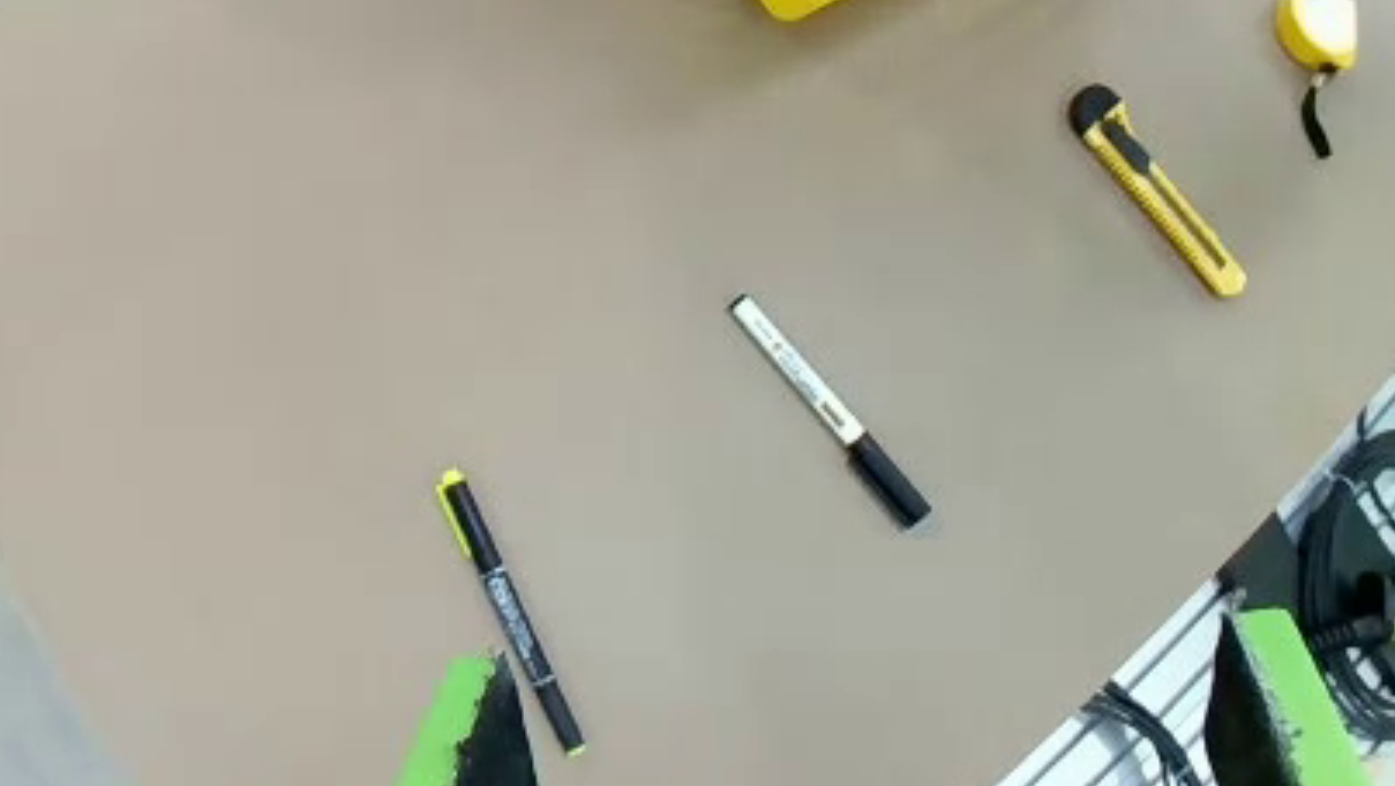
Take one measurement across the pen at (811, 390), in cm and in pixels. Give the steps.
Real size ≈ 13.7 cm
Opposite edges: (735, 299), (919, 520)
Size in the image = sqrt((919 - 735)^2 + (520 - 299)^2) = 288 px
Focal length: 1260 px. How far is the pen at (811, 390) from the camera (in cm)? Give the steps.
Distance = focal length * real size / size in the image = 1260 * 13.7 / 288 = 59.9 cm
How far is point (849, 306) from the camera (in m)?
0.62
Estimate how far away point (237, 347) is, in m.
0.53
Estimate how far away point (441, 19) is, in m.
0.60
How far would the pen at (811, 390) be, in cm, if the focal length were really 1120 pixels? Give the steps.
Distance = focal length * real size / size in the image = 1120 * 13.7 / 288 = 53.3 cm
